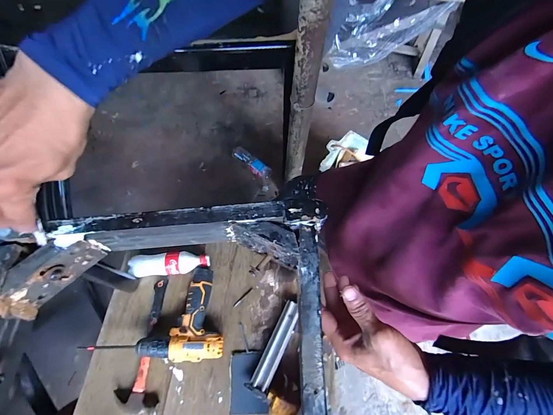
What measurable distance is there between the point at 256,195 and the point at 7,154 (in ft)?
3.817

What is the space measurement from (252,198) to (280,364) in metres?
0.848

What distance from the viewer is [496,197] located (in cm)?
22.9

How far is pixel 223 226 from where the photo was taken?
1.164 ft

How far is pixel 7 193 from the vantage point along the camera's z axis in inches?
8.80

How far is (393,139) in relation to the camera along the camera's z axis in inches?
62.95

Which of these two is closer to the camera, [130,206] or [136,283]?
[136,283]

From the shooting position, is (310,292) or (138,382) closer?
(310,292)

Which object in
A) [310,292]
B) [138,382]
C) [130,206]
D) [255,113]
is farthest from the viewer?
[255,113]

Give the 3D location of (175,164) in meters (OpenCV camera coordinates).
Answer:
(-0.520, -0.221, 1.443)

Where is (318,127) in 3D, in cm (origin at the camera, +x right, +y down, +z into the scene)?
(23.5, -45.0, 158.1)

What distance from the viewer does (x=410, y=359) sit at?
308mm

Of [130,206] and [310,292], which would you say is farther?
[130,206]

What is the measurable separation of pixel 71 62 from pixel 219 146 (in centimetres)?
131.8

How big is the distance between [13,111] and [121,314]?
61.3 centimetres

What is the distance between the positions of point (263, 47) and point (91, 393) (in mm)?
944

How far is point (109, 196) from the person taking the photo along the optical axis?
4.229 feet

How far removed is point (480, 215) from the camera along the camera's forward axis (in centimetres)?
24.4

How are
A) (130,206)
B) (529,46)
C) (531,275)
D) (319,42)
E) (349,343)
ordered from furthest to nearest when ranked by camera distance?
1. (130,206)
2. (319,42)
3. (349,343)
4. (531,275)
5. (529,46)

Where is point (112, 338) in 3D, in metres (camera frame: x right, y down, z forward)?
(-0.378, 0.302, 0.650)

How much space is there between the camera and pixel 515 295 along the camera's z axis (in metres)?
0.223

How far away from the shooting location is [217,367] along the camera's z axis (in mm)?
641

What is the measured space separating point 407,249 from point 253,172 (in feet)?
3.619
